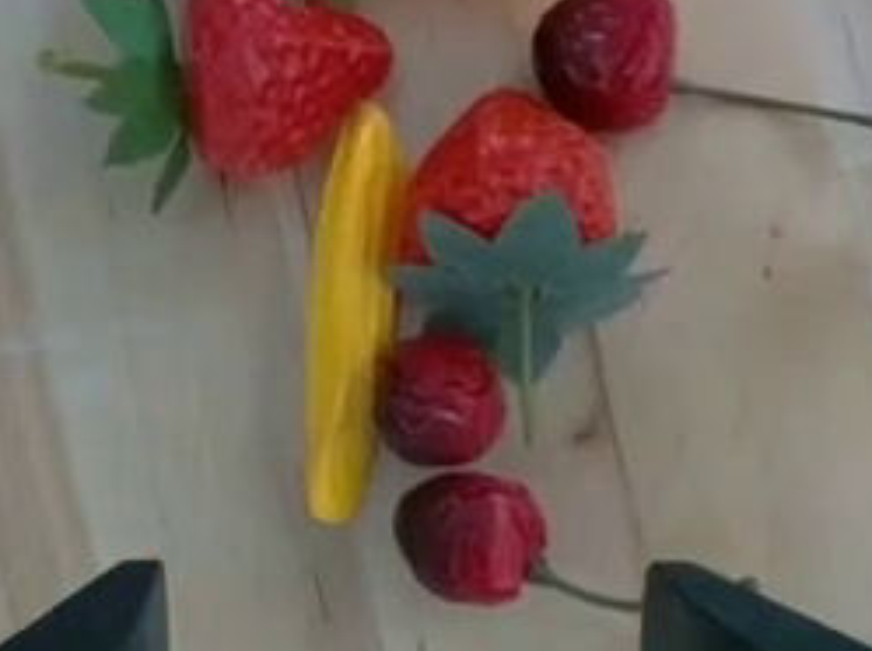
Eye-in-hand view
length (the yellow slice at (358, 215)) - 6.6 cm
